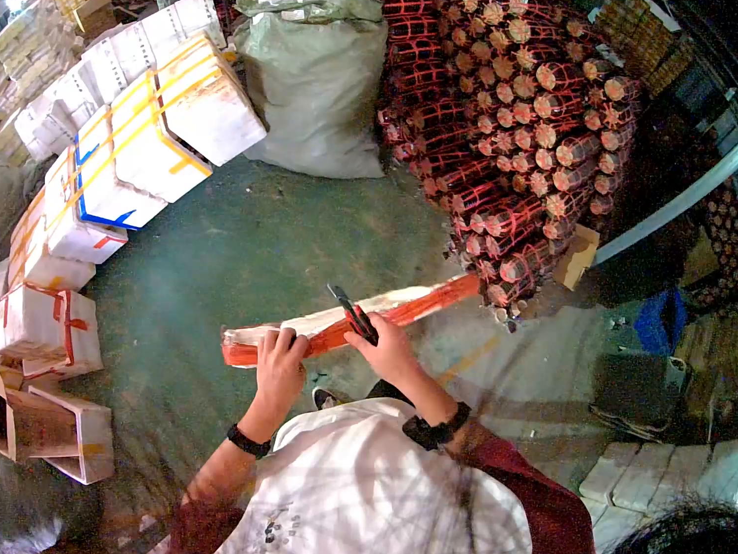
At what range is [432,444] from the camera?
419 mm

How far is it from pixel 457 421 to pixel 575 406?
1.851 m

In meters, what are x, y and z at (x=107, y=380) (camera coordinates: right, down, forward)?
(-1.455, 0.594, 1.161)

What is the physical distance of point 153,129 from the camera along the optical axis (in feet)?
3.063

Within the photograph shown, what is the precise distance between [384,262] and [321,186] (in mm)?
648

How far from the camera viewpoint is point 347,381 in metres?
1.543

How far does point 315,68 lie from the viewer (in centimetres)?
113.3

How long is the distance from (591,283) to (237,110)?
7.800 feet

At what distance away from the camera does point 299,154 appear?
1.632m

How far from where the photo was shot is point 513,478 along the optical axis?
33.5 cm

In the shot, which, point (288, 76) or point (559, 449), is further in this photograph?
point (559, 449)

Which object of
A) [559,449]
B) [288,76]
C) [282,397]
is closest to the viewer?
[282,397]

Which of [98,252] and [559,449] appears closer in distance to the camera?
[98,252]

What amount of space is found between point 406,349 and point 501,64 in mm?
1662

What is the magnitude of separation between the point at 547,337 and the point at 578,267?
525 mm

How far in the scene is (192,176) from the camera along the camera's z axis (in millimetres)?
1295

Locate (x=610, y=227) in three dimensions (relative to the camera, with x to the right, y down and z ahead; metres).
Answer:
(1.715, -0.340, 1.620)

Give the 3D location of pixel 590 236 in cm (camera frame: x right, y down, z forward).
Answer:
(154.1, -27.5, 168.1)

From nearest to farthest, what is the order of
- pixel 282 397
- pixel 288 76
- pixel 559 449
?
pixel 282 397 → pixel 288 76 → pixel 559 449

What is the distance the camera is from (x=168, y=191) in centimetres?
125.7

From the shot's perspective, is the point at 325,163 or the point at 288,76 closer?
the point at 288,76

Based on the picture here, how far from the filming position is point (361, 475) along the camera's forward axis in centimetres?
31.1

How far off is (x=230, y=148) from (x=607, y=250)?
2.433 m
